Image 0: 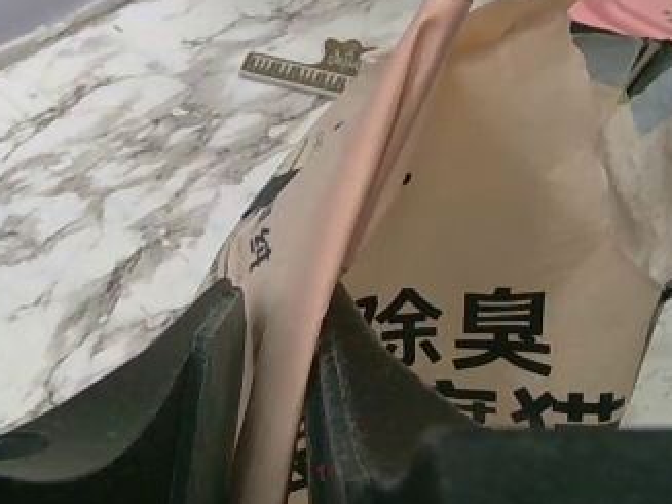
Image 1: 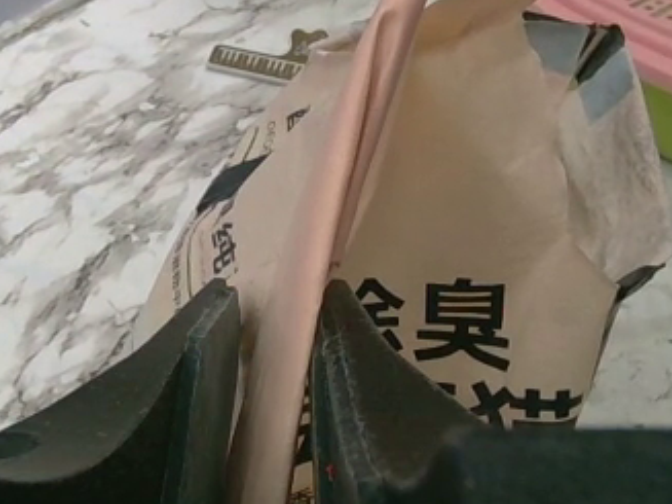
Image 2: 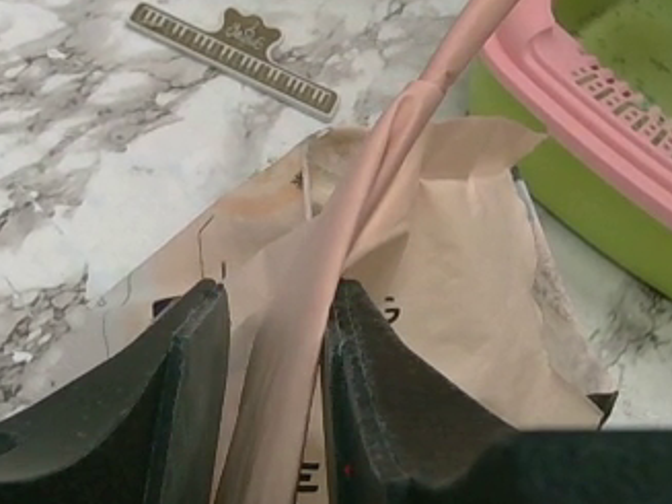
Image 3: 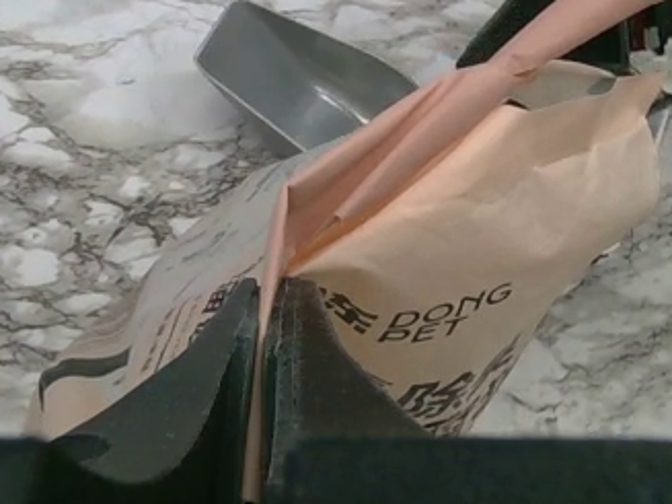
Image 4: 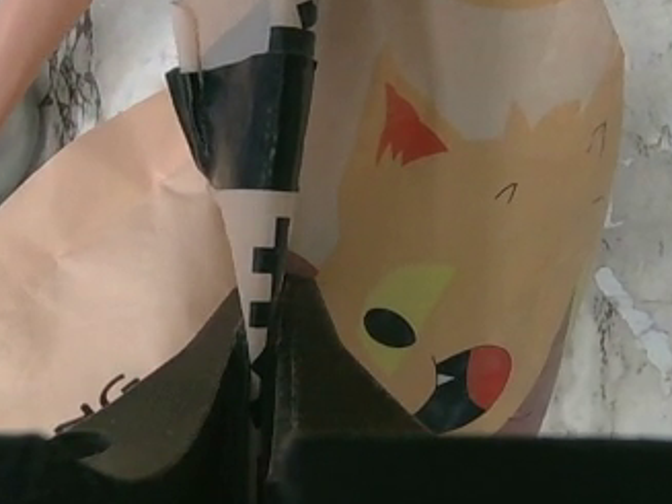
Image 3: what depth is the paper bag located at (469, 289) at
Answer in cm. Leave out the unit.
17.6
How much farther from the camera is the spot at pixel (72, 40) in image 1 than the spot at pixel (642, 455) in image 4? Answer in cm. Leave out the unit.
56.5
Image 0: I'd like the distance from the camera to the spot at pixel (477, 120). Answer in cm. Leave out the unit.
16.3
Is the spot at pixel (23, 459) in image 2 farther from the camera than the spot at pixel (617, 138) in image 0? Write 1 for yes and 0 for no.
0
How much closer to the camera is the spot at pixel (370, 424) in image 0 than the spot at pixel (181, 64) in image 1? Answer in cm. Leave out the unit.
48.7
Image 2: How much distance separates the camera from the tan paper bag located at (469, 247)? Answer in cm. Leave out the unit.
18.7
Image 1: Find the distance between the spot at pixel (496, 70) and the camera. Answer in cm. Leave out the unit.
18.9
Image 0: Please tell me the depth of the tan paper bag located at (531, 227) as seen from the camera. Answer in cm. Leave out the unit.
17.5
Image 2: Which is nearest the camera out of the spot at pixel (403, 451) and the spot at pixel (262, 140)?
spot at pixel (403, 451)
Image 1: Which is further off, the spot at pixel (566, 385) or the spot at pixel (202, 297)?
spot at pixel (566, 385)
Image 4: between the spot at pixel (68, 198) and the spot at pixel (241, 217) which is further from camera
spot at pixel (68, 198)
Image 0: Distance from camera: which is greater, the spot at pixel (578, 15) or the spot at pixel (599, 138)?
spot at pixel (578, 15)
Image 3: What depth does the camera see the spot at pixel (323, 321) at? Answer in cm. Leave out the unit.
11.8
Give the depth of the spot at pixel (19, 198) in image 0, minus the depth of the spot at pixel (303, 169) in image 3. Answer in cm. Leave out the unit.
35.4
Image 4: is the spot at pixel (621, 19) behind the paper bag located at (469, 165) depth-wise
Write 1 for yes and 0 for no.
1
